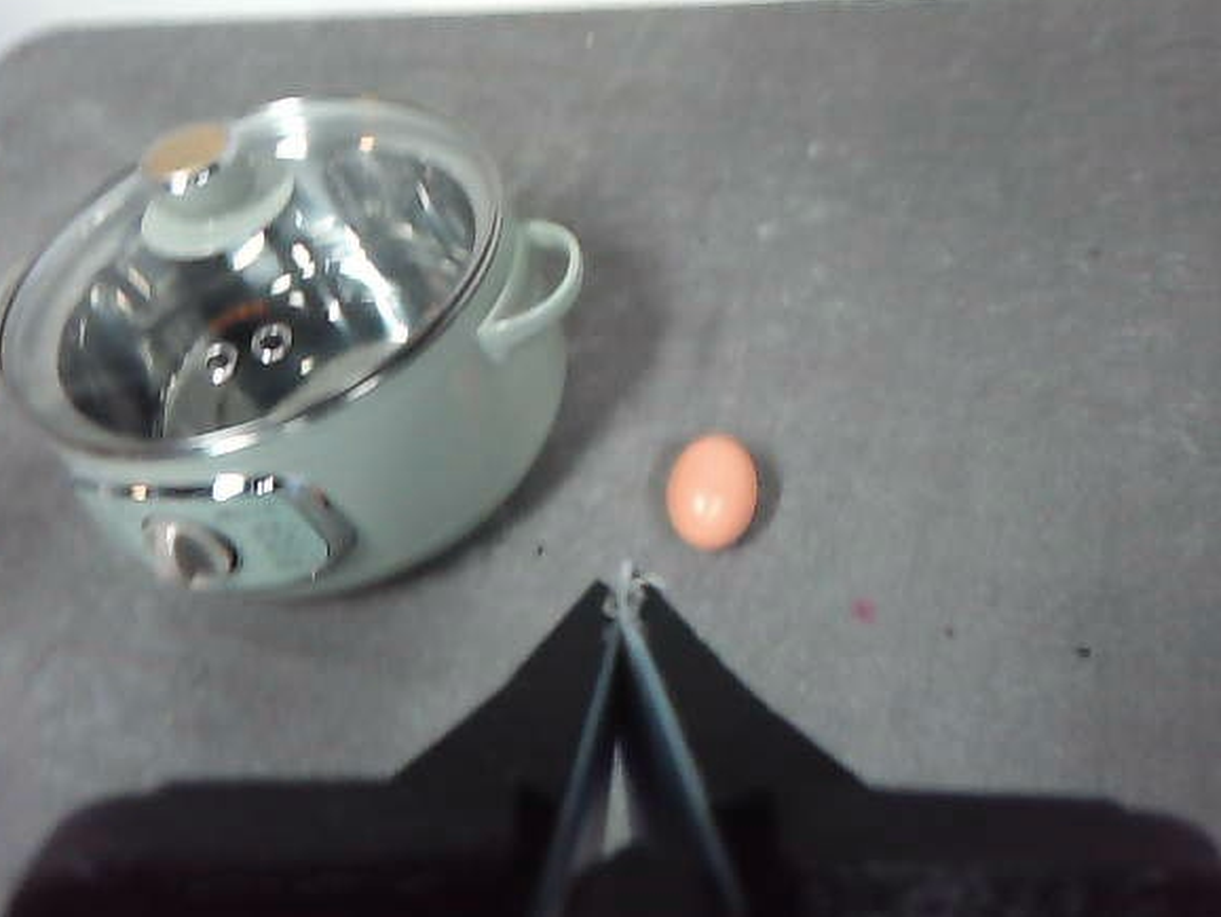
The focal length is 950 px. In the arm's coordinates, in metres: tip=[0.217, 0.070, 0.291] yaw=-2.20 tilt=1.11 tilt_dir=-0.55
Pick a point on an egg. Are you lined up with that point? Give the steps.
Egg: pixel (710, 487)
Spot straight below the gripper: below the image
Offset right in the image ≈ 0.000 m
Offset up in the image ≈ 0.197 m
Image right, in the arm's axes = (cos(yaw), sin(yaw)) = (cos(-2.20), sin(-2.20)) = (-0.589, -0.808)
Image up, in the arm's axes = (-sin(yaw), cos(yaw)) = (0.808, -0.589)
Move = offset right · image right + offset up · image up = 0.000 · (-0.589, -0.808) + 0.197 · (0.808, -0.589) = (0.159, -0.116) m
Goal = tip + move = (0.217, 0.070) + (0.159, -0.116) = (0.376, -0.046) m
Distance to move = √(0.159² + (-0.116)²) = 0.197 m
Lined up (within 0.02 m)? 0.197 ≥ 0.02, so no
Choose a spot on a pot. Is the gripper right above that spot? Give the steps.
Pot: pixel (301, 379)
Spot straight below the gripper: below the image
Offset right in the image ≈ -0.222 m
Offset up in the image ≈ 0.296 m
Image right, in the arm's axes = (cos(yaw), sin(yaw)) = (cos(-2.20), sin(-2.20)) = (-0.589, -0.808)
Image up, in the arm's axes = (-sin(yaw), cos(yaw)) = (0.808, -0.589)
Move = offset right · image right + offset up · image up = -0.222 · (-0.589, -0.808) + 0.296 · (0.808, -0.589) = (0.370, 0.005) m
Goal = tip + move = (0.217, 0.070) + (0.370, 0.005) = (0.587, 0.075) m
Distance to move = √(0.370² + 0.005²) = 0.370 m
Lined up (within 0.02 m)? 0.370 ≥ 0.02, so no
